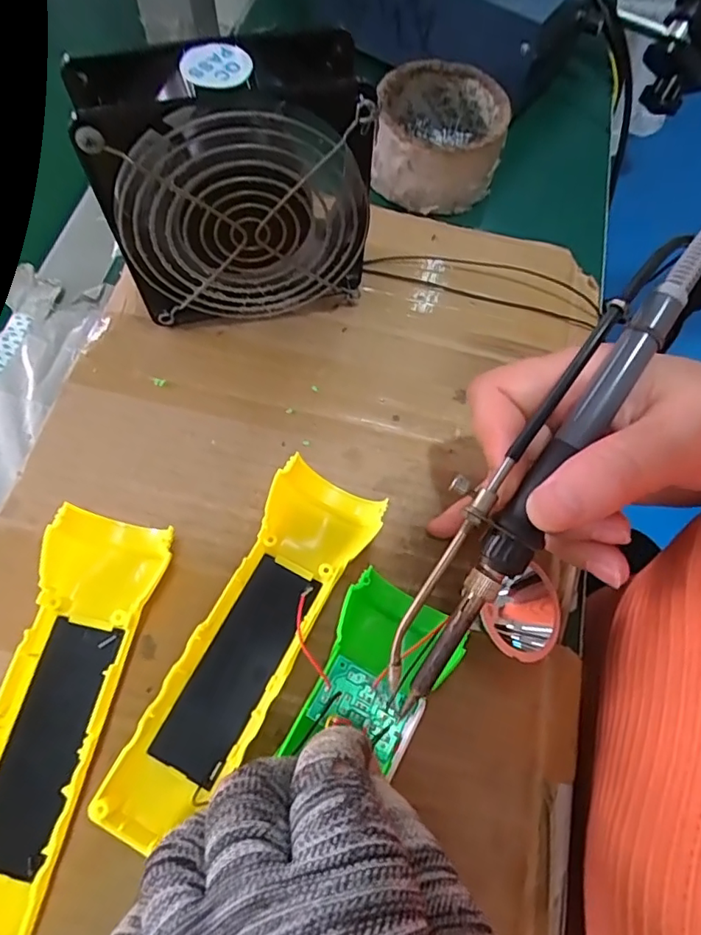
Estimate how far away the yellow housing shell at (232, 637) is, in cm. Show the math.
Edge pixels: (335, 487), (133, 849)
Physical size ≈ 17.9 cm
Apparent size = √((335 − 133)² + (849 − 487)²) = 415 px
Focal length ≈ 540 px
Distance from the camera = focal length × physical size / apparent size = 540 × 17.9 / 415 = 23.3 cm
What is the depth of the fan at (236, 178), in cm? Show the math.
Edge pixels: (70, 139), (374, 139)
Physical size ≈ 15.0 cm
Apparent size = 374 − 70 = 304 px
Distance from the camera = focal length × physical size / apparent size = 540 × 15.0 / 304 = 26.6 cm
